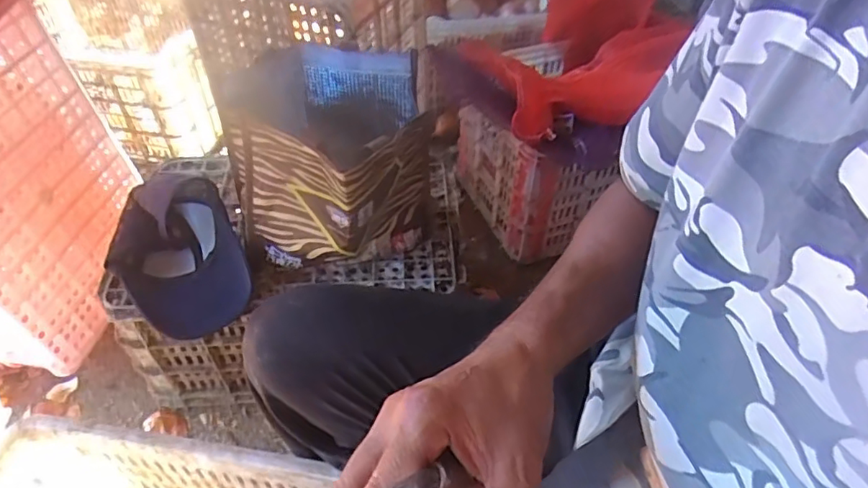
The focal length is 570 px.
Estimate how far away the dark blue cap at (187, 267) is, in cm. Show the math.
Edge pixels: (178, 173), (178, 339)
Physical span: about 22.1 cm
Apparent span = 339 - 173 = 166 px
Distance = focal length * physical span / apparent span = 570 * 22.1 / 166 = 75.9 cm
